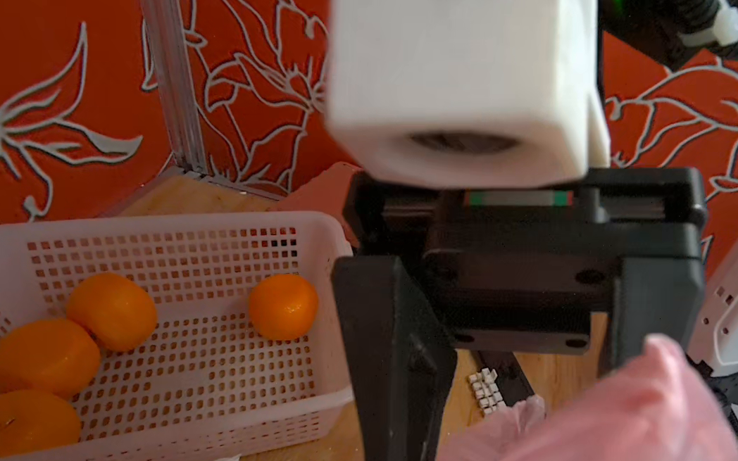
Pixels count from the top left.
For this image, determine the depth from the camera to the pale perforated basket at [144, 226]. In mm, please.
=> 573
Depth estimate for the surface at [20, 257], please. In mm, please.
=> 555
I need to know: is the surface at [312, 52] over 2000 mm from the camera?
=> No
